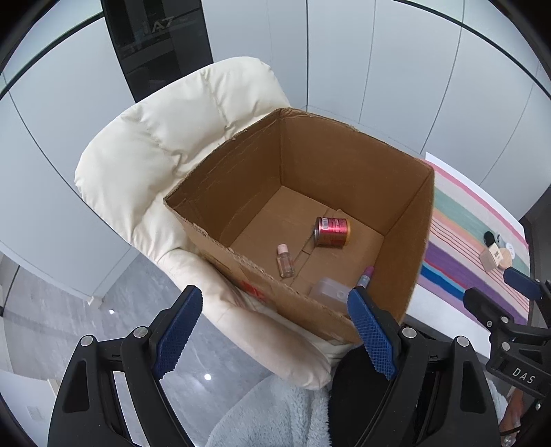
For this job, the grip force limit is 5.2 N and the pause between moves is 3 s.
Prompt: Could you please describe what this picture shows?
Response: Black gripper fingers reach towards an open brown box holding a few small items, which rests on a cream padded seat with pale panels behind it and a striped surface to the right.

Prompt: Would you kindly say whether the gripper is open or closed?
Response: The gripper is open.

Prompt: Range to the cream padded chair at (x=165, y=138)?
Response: The distance from the camera to the cream padded chair at (x=165, y=138) is 33.9 cm.

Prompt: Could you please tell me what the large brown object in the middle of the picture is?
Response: An open cardboard box

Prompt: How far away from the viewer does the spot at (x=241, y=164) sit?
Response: The spot at (x=241, y=164) is at a depth of 35.2 cm.

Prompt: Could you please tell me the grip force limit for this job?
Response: 5.2 N

